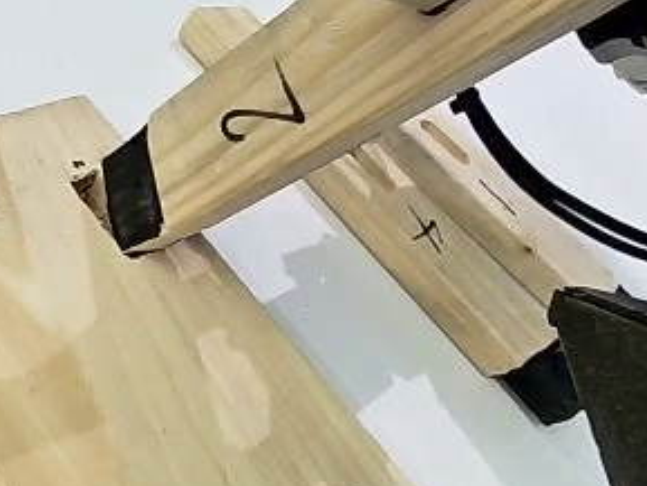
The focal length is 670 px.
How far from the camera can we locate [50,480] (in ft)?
0.524

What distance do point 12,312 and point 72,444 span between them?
0.133 feet

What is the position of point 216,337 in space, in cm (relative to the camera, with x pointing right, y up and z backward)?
(-3.4, -2.9, -20.9)

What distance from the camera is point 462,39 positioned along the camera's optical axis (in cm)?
15.7

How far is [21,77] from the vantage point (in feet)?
0.859

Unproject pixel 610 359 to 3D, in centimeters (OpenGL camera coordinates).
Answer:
(3.5, -1.4, -8.9)

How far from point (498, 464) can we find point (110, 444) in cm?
16.7

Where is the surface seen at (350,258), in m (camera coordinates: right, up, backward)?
(0.011, -0.007, -0.305)

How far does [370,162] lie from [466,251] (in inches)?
2.41

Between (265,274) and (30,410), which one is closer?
(30,410)

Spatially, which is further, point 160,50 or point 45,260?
point 160,50

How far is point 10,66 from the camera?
0.262 meters

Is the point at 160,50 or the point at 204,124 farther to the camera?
the point at 160,50

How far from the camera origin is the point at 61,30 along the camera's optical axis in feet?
0.947

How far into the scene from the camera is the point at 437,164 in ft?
1.196

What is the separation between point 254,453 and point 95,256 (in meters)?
0.076

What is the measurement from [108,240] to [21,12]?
139 mm

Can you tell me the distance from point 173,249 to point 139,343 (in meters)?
0.037

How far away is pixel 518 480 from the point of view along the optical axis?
0.281 m

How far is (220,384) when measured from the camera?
0.200 metres

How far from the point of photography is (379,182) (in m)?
0.323
